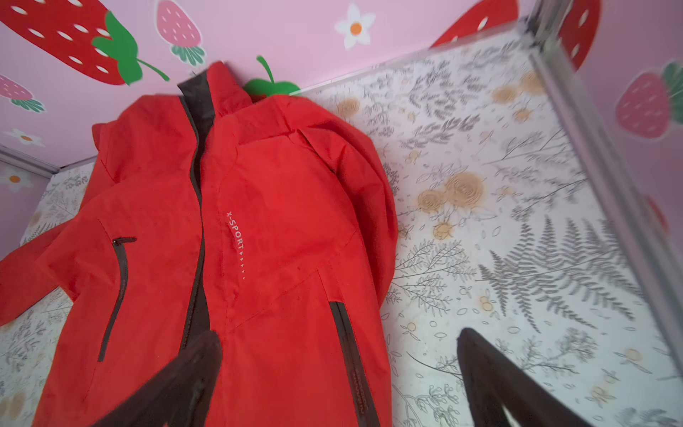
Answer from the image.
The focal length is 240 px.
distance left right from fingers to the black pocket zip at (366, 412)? 2.5 cm right
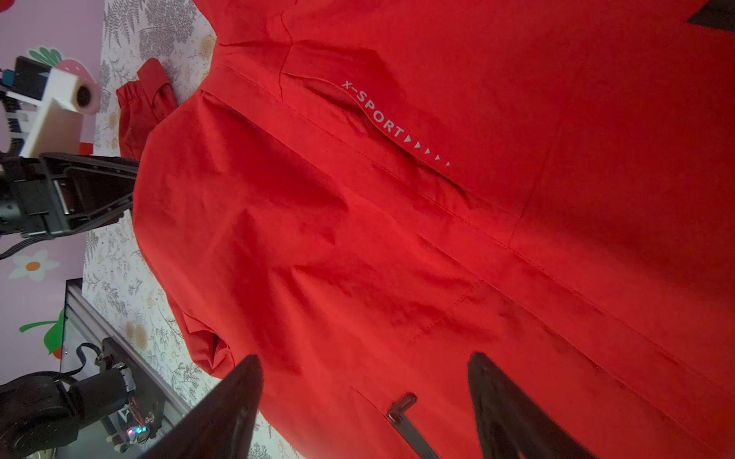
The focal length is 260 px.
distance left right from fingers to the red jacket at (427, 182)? 4.4 cm right
